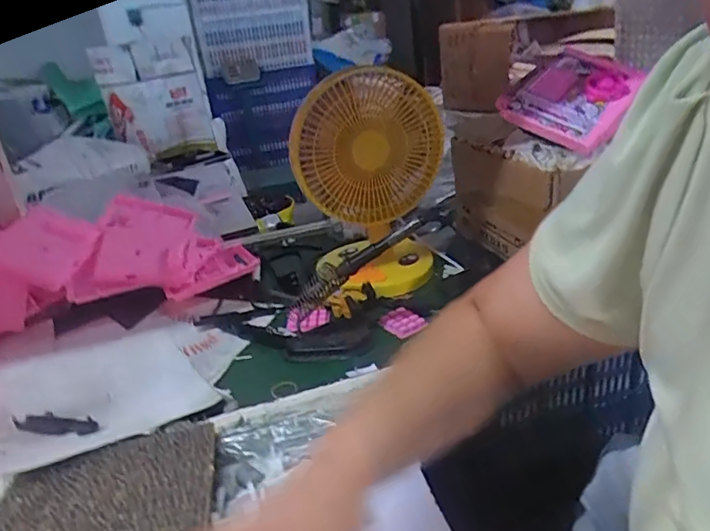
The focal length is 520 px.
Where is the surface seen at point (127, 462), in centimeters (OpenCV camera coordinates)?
(-21.5, 18.6, 49.5)

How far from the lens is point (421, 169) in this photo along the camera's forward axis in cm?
81.0

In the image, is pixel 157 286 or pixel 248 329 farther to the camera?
pixel 157 286

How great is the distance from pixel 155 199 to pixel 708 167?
3.331 feet

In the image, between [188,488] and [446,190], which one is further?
[446,190]

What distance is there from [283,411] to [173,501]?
6.00 inches

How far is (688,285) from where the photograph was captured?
0.248 metres

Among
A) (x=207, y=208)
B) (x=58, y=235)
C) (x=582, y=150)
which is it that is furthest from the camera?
(x=207, y=208)

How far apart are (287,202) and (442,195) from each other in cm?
161.8

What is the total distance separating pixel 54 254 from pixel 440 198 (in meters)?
0.703

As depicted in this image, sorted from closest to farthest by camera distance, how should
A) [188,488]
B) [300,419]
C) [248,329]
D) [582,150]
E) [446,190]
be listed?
1. [188,488]
2. [300,419]
3. [582,150]
4. [248,329]
5. [446,190]

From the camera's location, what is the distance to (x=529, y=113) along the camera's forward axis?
27.61 inches

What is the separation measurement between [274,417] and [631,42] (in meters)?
1.118

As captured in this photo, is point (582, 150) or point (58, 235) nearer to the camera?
point (582, 150)

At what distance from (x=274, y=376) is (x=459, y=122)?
63.56 inches

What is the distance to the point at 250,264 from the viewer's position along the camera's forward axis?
904 mm

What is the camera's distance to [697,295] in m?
0.245

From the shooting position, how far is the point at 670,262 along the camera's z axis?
0.833ft

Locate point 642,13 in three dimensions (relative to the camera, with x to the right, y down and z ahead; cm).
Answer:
(61.5, -54.0, 112.2)

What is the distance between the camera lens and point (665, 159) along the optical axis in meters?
0.248

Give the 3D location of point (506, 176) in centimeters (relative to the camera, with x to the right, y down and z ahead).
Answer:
(22.2, -13.0, 76.6)

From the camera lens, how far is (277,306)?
2.641 feet

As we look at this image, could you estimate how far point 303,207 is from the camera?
2.620m
